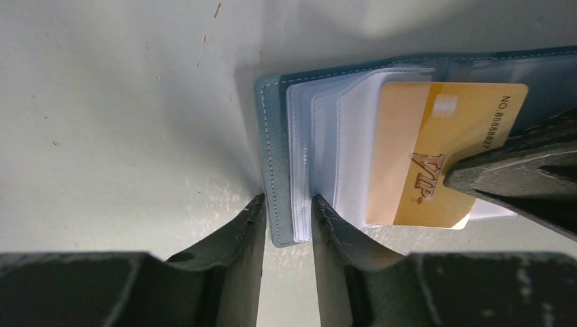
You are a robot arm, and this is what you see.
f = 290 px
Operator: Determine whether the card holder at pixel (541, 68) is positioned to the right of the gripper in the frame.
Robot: Yes
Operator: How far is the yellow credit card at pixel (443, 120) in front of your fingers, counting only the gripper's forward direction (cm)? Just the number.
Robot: 1.7
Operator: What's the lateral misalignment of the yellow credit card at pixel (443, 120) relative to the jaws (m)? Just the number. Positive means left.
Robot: -0.070
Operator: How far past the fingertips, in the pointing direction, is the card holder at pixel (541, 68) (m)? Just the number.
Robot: 0.039
